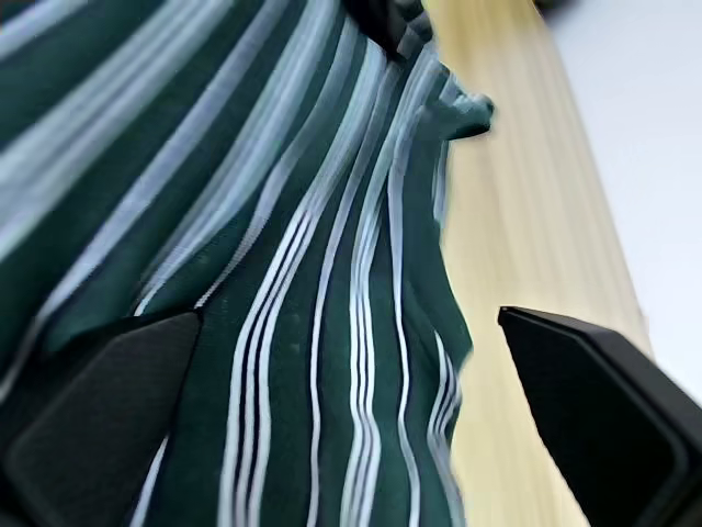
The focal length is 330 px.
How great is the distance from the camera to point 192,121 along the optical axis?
106mm

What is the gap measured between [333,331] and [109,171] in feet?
0.27

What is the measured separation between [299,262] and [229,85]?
6.8cm

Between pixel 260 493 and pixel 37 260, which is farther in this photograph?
pixel 260 493

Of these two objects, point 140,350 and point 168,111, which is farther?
point 168,111

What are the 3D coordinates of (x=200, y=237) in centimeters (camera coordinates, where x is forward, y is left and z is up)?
(9.5, 4.3, 1.4)

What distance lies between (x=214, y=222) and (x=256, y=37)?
8.4 cm

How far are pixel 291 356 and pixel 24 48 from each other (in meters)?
0.10

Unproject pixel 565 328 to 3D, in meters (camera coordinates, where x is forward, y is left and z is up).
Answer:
(0.069, -0.044, -0.009)

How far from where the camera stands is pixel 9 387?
0.06 m

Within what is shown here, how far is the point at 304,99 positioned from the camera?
0.470 feet

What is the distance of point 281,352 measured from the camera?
0.10 meters

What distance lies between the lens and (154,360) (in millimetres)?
72

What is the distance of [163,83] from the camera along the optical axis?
102mm

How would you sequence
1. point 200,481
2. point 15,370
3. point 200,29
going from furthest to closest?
point 200,29 > point 200,481 > point 15,370

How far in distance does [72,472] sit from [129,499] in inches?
0.75

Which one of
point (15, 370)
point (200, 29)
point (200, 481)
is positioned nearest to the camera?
point (15, 370)

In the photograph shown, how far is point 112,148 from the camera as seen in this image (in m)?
0.09

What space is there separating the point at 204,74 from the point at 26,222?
0.239 ft

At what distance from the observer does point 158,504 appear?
3.26 inches

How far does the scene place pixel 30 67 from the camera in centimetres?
7.9

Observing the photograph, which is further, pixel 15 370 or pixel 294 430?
pixel 294 430

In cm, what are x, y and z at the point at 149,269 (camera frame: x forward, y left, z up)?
(8.5, 5.1, 0.4)
